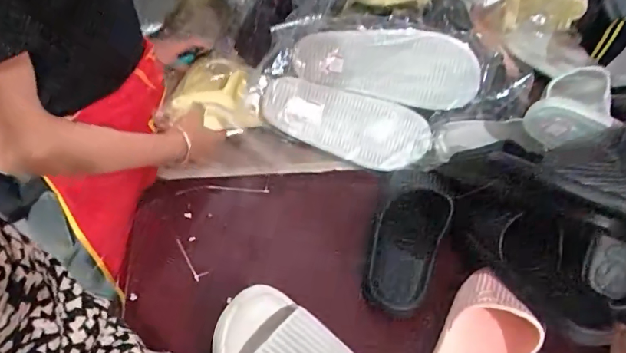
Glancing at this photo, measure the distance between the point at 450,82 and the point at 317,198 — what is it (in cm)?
27.8

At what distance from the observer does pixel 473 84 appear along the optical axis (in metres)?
0.737

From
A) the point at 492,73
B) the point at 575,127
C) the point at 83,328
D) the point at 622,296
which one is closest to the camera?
the point at 83,328

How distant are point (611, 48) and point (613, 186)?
102.6 centimetres

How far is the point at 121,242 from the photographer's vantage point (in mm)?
657

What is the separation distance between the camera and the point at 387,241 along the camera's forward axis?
66.8 centimetres

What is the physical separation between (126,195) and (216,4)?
2.022ft

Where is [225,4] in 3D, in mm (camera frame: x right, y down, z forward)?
(-201, -395, 1084)

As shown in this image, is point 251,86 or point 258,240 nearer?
point 258,240

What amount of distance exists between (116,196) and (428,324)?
472mm

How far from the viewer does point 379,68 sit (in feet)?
2.515

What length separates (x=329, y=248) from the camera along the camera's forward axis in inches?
26.71

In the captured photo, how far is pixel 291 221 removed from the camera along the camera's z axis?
716 mm

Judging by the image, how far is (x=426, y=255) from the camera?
25.33 inches

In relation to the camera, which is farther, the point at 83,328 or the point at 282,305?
the point at 282,305

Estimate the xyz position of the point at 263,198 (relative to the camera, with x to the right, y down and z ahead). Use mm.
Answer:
(-78, 34, 740)

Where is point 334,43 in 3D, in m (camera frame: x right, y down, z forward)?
(0.034, -0.216, 0.762)

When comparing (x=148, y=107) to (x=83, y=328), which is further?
(x=148, y=107)

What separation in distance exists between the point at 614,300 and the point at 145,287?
615 mm

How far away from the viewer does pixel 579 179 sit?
528 millimetres

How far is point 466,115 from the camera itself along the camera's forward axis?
0.787 metres

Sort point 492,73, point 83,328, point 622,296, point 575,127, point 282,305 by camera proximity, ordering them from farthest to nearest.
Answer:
point 492,73 > point 575,127 > point 622,296 > point 282,305 > point 83,328

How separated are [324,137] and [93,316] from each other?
526mm
